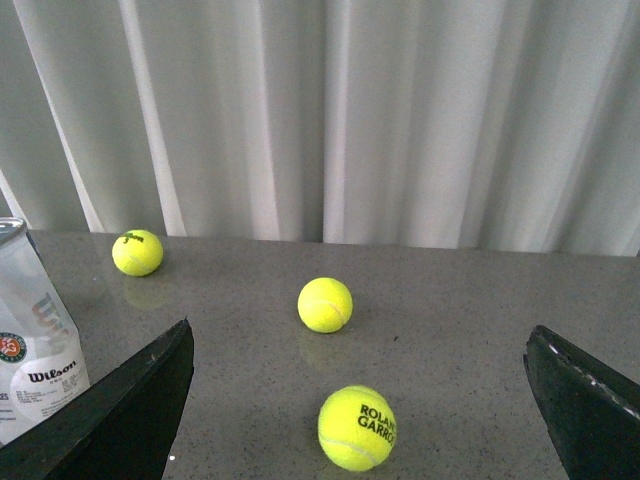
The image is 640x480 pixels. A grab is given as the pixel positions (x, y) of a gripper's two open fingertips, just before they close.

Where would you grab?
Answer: [[289, 310], [360, 304]]

